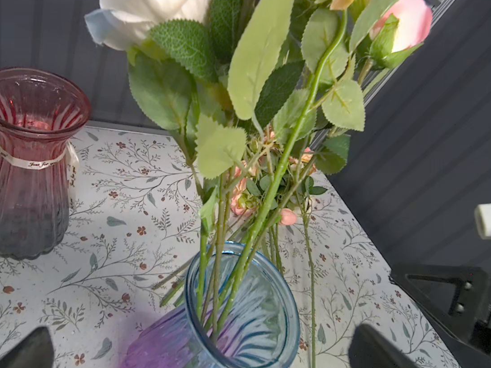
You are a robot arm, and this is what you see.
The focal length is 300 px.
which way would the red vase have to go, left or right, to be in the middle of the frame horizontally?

Right

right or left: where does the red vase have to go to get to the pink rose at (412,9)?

Right

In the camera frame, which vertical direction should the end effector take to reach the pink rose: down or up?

Up

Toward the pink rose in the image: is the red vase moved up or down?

Up

